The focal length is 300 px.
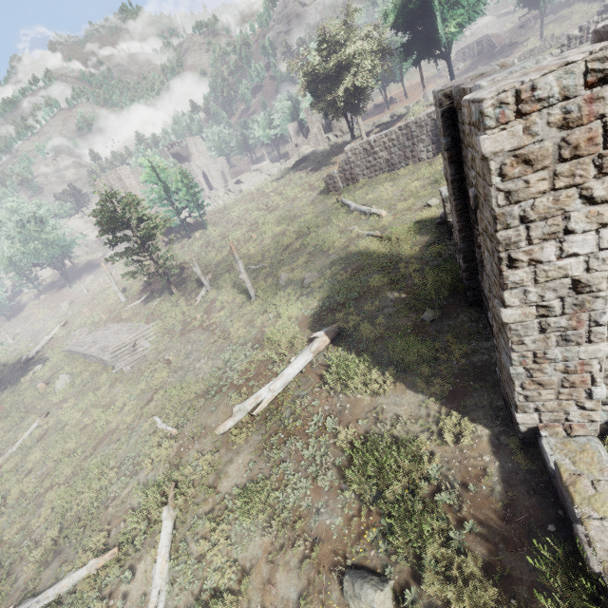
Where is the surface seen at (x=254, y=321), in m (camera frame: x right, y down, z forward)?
(-2.55, 0.90, 15.53)

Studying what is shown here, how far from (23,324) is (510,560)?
63274 mm

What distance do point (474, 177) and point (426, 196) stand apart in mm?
14571

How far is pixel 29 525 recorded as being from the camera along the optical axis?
39.8ft

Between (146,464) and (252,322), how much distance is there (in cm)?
759

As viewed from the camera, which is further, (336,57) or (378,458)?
(336,57)

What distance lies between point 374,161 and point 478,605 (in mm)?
24718

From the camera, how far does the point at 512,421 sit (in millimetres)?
6805

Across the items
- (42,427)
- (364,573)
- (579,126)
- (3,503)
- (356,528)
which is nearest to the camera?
(579,126)

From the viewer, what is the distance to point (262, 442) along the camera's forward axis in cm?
952

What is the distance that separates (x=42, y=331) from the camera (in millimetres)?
39375

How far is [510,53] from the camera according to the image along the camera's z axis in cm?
4369

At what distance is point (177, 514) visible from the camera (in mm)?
8492

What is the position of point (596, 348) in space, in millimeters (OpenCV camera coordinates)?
(4643, 702, 4832)

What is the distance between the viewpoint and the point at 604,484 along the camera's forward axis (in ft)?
16.1

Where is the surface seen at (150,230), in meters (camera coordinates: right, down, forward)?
(-11.95, -5.73, 23.67)

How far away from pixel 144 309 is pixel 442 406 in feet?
89.9

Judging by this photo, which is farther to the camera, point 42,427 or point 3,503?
point 42,427

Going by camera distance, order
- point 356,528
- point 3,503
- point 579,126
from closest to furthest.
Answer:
point 579,126
point 356,528
point 3,503

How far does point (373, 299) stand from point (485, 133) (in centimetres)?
874

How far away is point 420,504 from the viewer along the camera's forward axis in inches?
251

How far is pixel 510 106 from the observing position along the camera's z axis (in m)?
3.47
